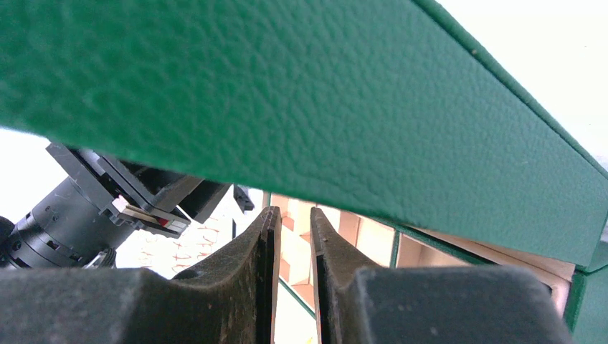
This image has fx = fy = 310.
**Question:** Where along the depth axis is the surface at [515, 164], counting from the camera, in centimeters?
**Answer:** 7.9 cm

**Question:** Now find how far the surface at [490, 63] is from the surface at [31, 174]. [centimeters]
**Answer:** 71.3 cm

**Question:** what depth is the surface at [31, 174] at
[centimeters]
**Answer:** 54.6 cm

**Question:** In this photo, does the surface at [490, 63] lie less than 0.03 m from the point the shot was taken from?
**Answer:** No

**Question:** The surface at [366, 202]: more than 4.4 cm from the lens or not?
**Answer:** Yes

